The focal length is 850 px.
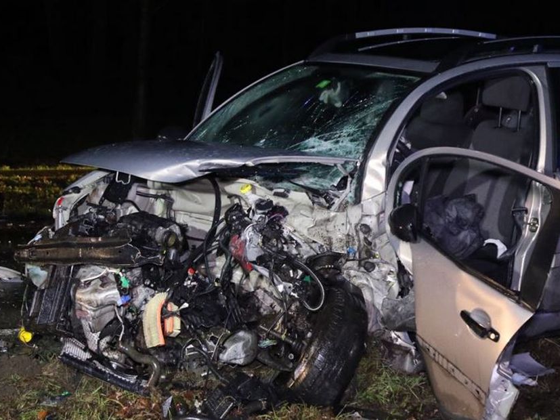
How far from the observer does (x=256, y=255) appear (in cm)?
450

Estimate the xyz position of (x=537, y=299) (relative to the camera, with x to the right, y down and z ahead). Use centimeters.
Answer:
(114, 40, 371)

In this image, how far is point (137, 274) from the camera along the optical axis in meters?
4.53

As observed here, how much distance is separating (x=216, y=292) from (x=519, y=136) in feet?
6.85

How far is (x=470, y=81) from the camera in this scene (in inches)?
189

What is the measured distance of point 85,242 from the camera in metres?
4.55

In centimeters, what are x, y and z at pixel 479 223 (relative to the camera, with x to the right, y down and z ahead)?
(118, 8, 497)

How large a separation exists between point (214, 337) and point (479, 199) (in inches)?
71.9

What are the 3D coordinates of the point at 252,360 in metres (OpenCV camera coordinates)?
(-0.14, 0.78, 4.41)

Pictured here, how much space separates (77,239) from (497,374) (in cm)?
230

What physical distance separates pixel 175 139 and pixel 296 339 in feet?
5.47

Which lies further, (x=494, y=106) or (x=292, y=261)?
(x=494, y=106)

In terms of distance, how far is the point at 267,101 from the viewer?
19.0 feet

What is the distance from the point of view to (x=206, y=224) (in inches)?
200

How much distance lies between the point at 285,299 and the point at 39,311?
4.40 ft

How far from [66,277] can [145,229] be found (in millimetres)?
500

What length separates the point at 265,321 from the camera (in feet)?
15.0

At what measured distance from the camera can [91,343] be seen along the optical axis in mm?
4528

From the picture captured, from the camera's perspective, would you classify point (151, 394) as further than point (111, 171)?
No

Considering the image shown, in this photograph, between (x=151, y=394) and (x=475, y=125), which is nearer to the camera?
(x=151, y=394)

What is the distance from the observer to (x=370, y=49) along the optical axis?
592cm
